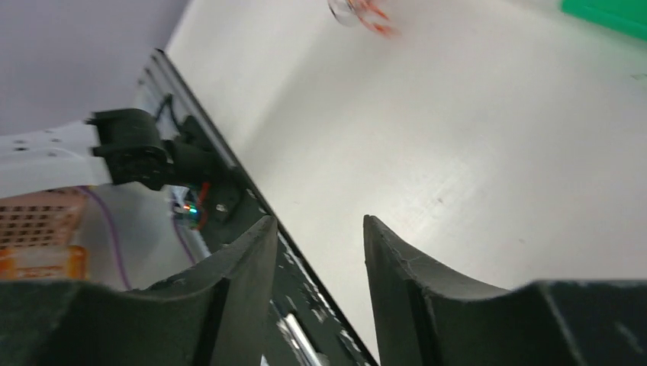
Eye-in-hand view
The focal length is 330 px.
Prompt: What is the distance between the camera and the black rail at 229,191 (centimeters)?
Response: Looks like 45.0 centimeters.

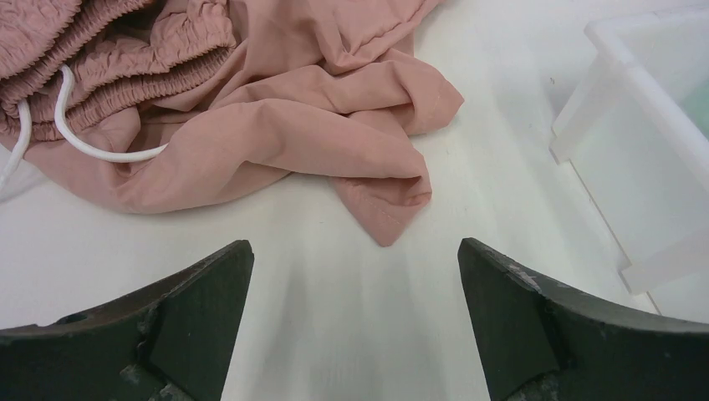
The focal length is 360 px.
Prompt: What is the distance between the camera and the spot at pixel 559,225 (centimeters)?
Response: Looks like 21.8 centimeters.

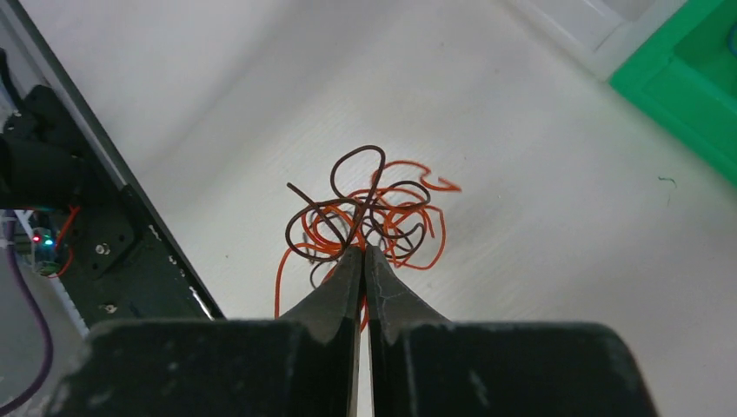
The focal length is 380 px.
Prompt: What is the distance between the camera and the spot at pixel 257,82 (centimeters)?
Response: Looks like 30.9 centimeters.

